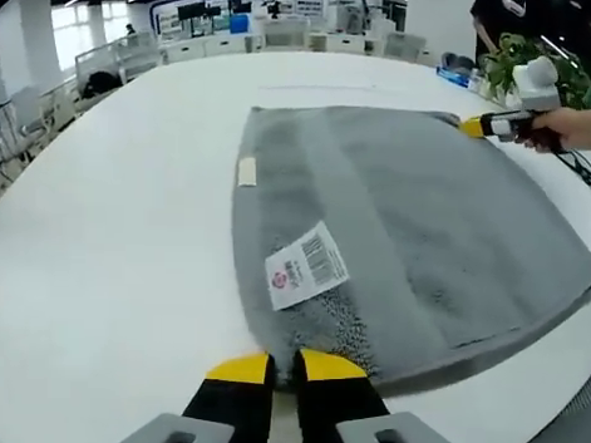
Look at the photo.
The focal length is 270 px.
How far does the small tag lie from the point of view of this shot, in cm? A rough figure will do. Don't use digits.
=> Twenty-three centimetres
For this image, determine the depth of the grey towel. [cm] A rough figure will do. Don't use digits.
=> Seventeen centimetres
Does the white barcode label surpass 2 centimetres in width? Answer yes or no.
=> Yes
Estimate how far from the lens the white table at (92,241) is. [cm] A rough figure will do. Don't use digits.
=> Seventeen centimetres
